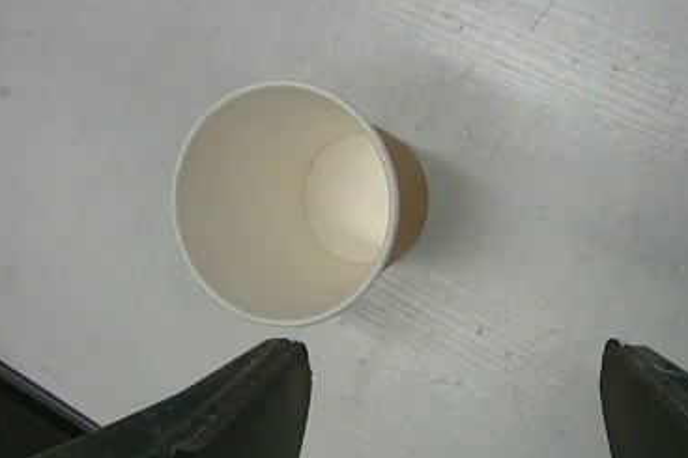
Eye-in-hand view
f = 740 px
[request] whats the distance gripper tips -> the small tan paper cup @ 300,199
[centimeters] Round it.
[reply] ~22 centimeters
